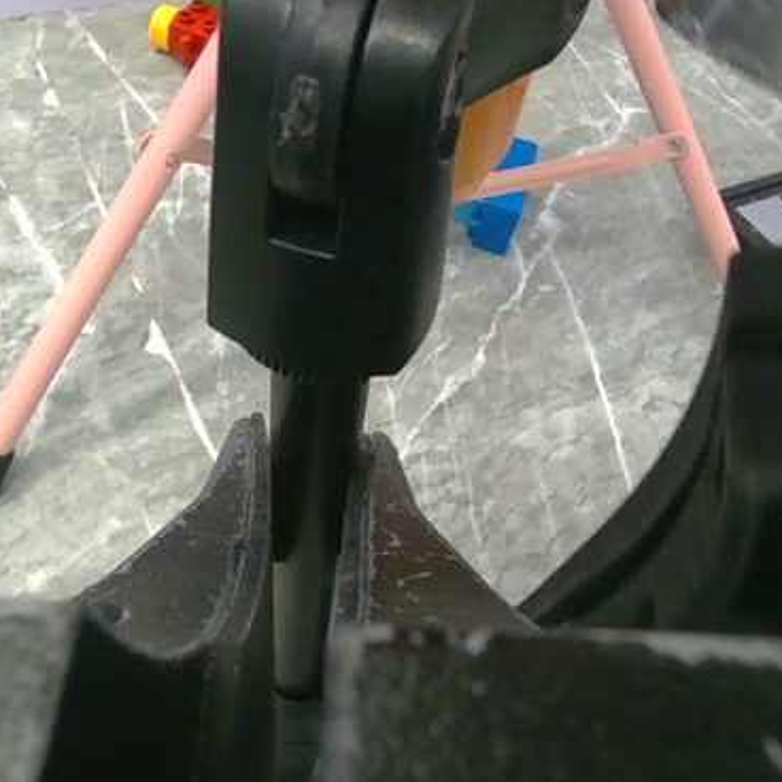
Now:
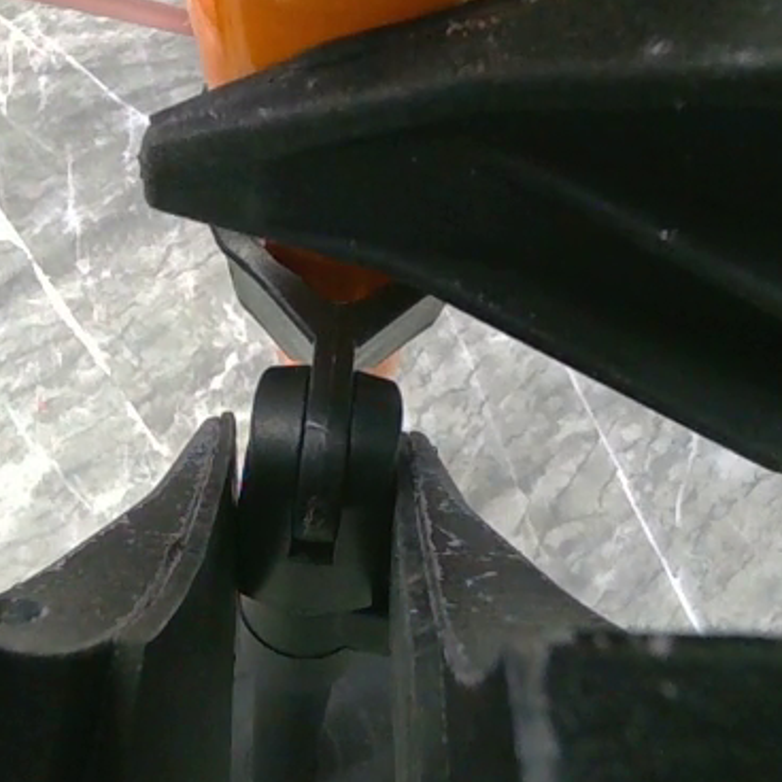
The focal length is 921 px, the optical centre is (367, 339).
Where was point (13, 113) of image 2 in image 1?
[178, 235]
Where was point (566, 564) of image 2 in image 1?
hidden
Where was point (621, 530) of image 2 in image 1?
hidden
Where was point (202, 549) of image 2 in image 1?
on the gripper
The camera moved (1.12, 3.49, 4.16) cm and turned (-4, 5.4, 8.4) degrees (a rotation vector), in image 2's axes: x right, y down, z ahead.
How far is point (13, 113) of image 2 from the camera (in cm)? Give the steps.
Match in image 1: (178, 235)
Lens distortion: small
Corrected for the turn = (178, 235) rotated by (4, -5.4, -8.4) degrees = (65, 202)
Parallax in y = 202 - 113 = 89 px
Pixels from centre = 202 - 339 = -137 px
Depth = (focal length * move down - pixels from centre * move ahead) / parallax = (921 * 3.49 - (-137) * 4.16) / 89 = (3214.29 - (-569.92)) / 89 = 3784.21 / 89 = 42.5 cm
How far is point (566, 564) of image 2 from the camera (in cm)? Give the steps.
Match in image 1: hidden, so can't triangulate
Estimated depth: about 31.2 cm
